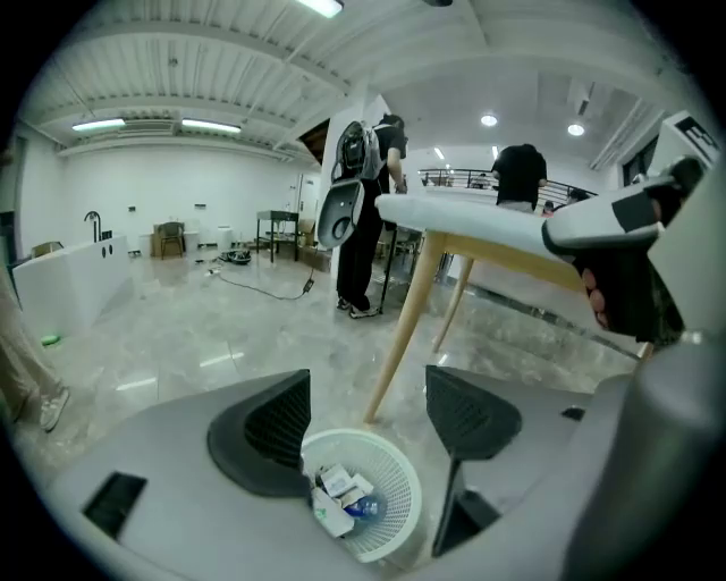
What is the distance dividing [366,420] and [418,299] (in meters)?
0.51

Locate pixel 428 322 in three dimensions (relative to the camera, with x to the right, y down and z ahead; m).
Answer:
(0.532, 0.322, 1.413)

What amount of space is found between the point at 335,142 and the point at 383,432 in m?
3.27

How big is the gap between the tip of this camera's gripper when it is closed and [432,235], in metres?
0.32

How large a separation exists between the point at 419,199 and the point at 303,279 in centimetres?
196.1

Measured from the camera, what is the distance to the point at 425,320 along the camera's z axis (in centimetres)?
144.3

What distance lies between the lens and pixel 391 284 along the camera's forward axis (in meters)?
1.62

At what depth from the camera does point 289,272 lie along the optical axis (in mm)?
2213

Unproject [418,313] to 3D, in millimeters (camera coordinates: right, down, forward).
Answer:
(126, 69, 408)

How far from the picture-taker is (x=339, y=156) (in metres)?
1.03

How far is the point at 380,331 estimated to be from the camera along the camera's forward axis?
3.873 feet

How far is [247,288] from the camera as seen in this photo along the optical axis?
152.0 centimetres

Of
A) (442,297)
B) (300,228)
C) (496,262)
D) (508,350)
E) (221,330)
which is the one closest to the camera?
(496,262)

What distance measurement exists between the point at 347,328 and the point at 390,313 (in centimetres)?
47.1

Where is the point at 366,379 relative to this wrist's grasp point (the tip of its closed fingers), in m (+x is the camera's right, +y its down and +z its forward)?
(-0.006, 0.396, 0.646)

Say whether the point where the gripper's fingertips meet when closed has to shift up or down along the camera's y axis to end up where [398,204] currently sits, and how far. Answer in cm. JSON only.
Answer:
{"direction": "up", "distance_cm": 20.2}

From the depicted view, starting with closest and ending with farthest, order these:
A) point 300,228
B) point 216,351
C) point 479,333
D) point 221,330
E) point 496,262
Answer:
point 496,262, point 216,351, point 221,330, point 479,333, point 300,228

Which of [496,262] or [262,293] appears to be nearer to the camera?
[496,262]

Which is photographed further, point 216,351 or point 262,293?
point 262,293

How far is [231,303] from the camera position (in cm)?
118.8

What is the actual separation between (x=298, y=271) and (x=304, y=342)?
5.172ft

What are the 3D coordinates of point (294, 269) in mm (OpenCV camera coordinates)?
(-1066, -238, 2408)

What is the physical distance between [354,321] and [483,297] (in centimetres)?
112.5

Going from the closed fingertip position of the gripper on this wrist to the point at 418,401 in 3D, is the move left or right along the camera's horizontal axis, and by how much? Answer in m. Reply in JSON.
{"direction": "right", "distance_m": 0.222}

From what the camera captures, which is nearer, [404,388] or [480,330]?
[404,388]

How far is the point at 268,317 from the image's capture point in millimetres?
1124

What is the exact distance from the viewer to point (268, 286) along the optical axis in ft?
5.42
